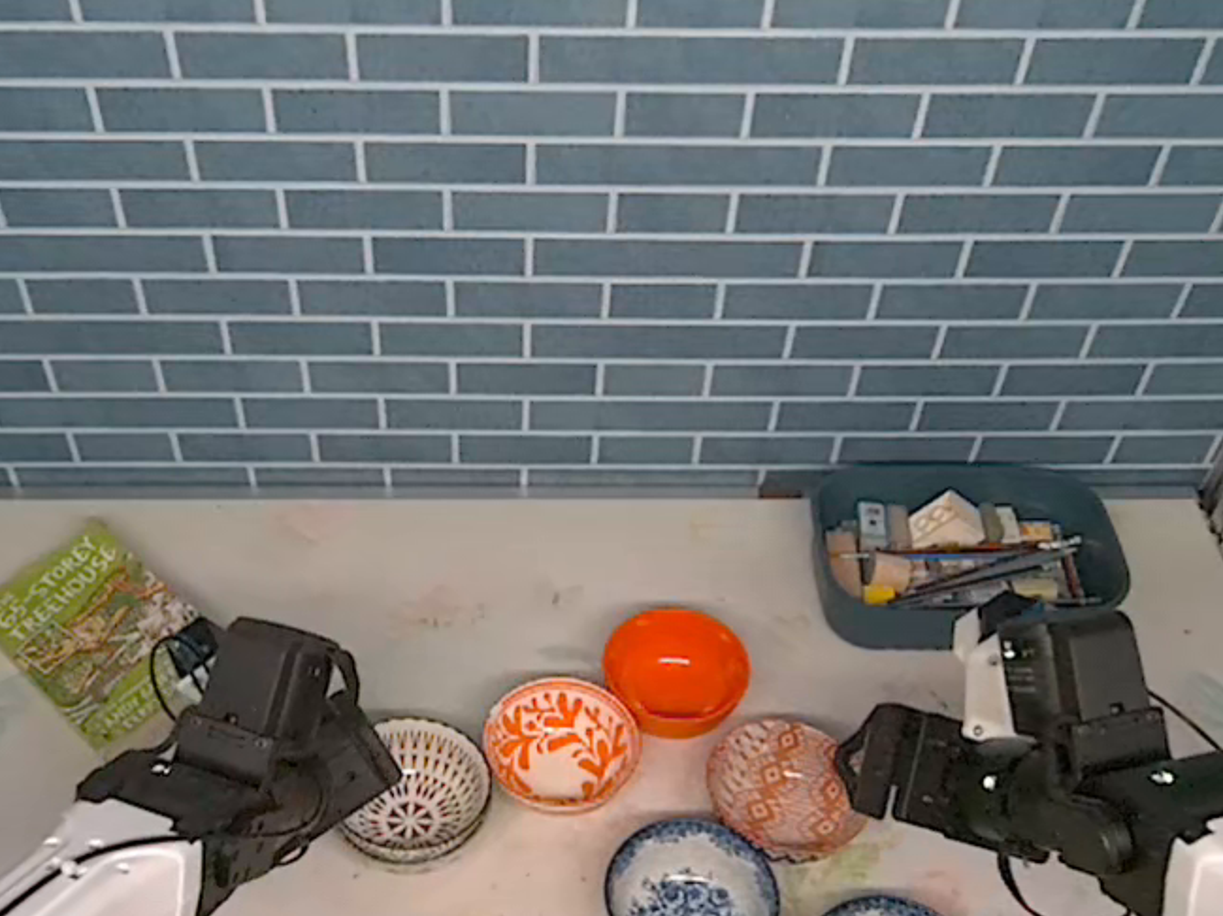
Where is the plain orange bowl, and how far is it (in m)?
(673, 671), 1.085 m
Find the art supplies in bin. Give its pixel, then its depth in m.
(948, 549), 1.168 m
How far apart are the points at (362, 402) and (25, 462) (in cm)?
32.1
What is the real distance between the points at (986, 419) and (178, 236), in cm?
69.5
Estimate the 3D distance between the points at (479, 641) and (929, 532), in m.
0.391
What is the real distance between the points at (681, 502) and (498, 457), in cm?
17.1
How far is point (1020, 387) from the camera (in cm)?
117.9
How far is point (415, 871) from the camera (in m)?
0.949
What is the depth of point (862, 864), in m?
1.003
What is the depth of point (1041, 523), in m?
1.192
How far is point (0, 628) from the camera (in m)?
1.110
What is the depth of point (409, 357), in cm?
115.2
